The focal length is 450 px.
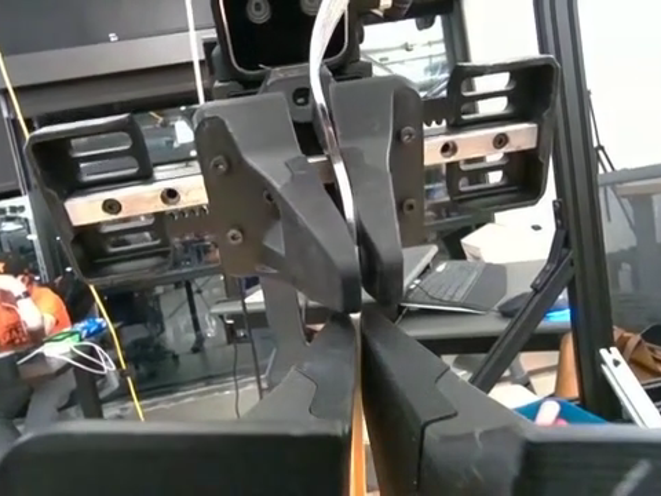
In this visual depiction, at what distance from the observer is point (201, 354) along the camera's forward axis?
3.49 metres

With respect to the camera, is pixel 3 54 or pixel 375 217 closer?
pixel 375 217

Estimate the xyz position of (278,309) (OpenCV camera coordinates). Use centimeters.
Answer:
(-6.1, 7.2, 51.9)

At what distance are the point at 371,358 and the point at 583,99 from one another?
0.53 m

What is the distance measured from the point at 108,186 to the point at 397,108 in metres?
0.10

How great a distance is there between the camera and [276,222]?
0.15 m

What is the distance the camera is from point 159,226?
0.17 m

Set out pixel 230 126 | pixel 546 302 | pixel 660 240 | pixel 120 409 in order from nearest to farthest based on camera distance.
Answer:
pixel 230 126 < pixel 546 302 < pixel 660 240 < pixel 120 409

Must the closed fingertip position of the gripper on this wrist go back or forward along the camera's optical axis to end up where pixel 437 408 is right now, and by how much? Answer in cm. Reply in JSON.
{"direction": "back", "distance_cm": 4.7}

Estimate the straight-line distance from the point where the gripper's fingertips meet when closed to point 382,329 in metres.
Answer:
0.02

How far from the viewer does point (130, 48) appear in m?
2.96

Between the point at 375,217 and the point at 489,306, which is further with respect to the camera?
the point at 489,306

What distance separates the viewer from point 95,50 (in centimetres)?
291.4

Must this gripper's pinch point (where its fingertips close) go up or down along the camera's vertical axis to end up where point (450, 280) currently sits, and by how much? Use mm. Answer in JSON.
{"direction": "down", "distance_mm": 58}

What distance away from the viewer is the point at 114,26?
292.7 cm

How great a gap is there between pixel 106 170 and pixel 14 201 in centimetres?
354.9

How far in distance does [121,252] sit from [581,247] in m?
0.51

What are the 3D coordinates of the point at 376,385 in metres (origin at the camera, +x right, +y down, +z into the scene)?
(0.008, 0.025, 0.082)

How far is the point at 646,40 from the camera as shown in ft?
7.61

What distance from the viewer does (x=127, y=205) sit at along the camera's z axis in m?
0.15

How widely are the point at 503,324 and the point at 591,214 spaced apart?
0.35m

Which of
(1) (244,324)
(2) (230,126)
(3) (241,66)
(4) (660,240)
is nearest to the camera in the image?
(2) (230,126)

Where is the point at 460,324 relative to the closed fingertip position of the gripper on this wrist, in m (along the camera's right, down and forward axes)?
(0.243, 0.126, 0.753)

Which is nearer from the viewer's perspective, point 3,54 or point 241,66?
point 241,66

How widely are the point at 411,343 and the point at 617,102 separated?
3044mm

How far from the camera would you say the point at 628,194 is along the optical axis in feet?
4.03

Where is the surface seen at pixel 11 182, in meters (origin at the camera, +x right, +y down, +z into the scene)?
(-2.159, -0.443, 2.902)
